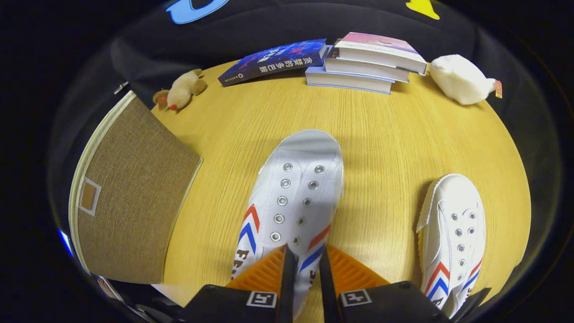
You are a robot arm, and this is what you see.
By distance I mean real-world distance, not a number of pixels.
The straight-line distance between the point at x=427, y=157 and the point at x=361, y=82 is 0.19 meters.
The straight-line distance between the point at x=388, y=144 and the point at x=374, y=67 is 0.17 meters.
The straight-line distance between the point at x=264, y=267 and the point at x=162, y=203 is 0.18 meters.
